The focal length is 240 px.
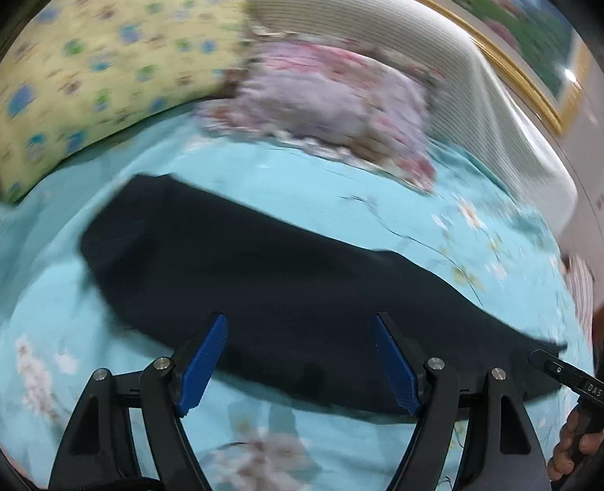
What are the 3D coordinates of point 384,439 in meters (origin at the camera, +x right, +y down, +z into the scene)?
(0.070, 0.160, 0.138)

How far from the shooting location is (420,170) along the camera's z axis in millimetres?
428

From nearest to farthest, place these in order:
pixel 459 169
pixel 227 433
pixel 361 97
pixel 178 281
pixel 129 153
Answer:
pixel 227 433 < pixel 178 281 < pixel 129 153 < pixel 361 97 < pixel 459 169

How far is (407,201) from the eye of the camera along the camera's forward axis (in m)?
0.366

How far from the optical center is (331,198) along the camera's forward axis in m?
0.313

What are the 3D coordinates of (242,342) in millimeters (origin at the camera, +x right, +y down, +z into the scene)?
(-41, 67, 151)

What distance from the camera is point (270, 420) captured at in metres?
0.136

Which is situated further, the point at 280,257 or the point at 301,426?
the point at 280,257

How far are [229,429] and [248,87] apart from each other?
466 millimetres

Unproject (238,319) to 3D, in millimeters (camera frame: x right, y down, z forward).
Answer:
(-45, 53, 158)

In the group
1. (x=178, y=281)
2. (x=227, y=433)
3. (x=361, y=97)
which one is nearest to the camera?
(x=227, y=433)

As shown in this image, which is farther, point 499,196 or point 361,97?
point 499,196

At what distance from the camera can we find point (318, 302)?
0.179 metres

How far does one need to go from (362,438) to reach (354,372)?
0.203 feet

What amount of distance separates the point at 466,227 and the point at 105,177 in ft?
2.002

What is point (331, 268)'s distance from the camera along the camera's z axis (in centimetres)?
20.0

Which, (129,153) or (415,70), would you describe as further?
(415,70)

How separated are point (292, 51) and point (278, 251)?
0.386 m

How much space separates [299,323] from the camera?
0.552 ft

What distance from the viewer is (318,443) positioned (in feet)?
0.426

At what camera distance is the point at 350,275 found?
20.2cm

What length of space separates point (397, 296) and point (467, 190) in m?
0.462
